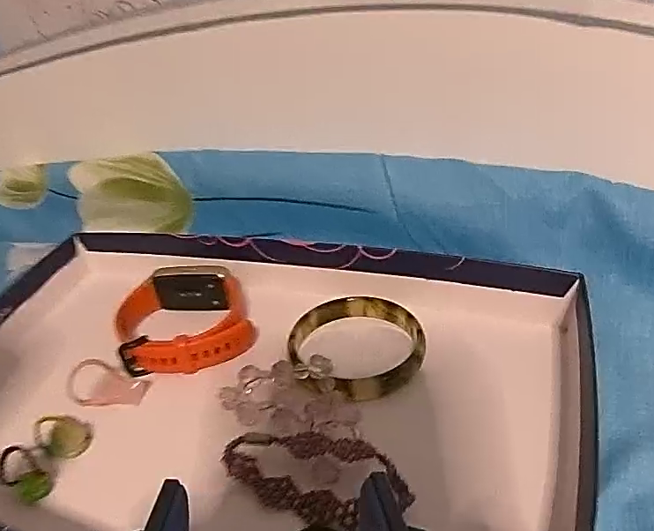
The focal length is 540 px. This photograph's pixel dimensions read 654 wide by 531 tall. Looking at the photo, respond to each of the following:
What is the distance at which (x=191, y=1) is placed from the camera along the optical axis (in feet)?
1.052

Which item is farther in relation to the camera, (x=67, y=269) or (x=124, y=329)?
(x=67, y=269)

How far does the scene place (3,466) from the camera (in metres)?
0.192

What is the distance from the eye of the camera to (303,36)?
0.313 m

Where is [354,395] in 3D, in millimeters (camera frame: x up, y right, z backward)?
(-52, 12, -213)

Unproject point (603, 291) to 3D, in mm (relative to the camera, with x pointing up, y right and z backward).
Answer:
(-9, 153, -271)

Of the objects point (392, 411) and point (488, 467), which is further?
point (392, 411)

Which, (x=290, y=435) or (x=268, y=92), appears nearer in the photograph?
(x=290, y=435)

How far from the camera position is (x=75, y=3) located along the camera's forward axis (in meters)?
0.346

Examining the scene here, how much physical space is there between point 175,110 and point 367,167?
14.9 cm

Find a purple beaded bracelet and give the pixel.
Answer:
(313, 478)

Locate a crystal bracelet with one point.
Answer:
(286, 398)

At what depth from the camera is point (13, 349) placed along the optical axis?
26.9 centimetres

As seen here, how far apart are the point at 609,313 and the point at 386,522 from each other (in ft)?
0.675

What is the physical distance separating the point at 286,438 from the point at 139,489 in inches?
2.40

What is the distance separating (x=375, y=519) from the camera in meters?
0.099

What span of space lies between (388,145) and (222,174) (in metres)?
0.114

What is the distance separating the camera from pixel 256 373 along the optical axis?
0.232 meters

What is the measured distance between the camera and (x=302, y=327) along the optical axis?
250 millimetres
